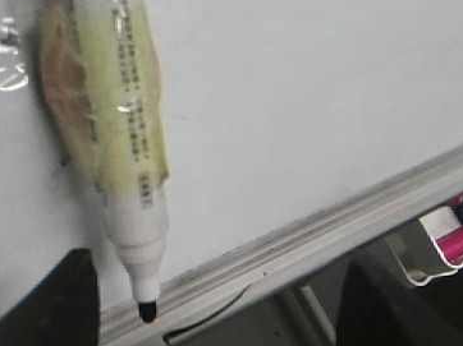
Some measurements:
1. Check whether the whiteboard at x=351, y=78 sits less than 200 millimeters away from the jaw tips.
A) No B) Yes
B
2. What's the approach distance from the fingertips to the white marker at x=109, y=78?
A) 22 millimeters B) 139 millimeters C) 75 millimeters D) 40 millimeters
D
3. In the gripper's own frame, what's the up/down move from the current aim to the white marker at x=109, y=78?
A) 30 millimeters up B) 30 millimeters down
A
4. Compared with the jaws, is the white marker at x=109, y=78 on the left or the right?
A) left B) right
A
